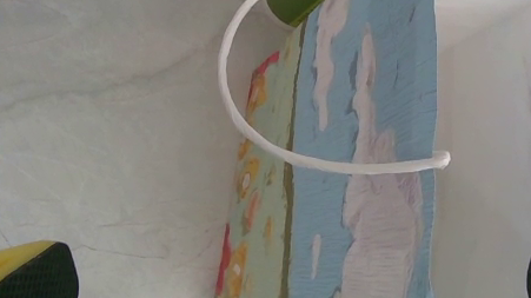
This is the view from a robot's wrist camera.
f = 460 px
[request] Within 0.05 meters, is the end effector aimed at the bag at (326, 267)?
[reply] no
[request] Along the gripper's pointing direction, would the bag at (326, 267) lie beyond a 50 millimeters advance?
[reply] yes
